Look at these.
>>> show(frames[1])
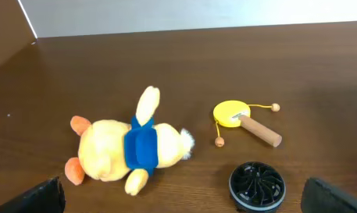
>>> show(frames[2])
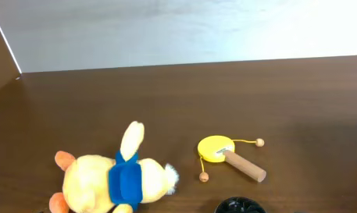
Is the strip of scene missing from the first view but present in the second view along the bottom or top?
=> top
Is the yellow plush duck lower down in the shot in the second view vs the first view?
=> yes
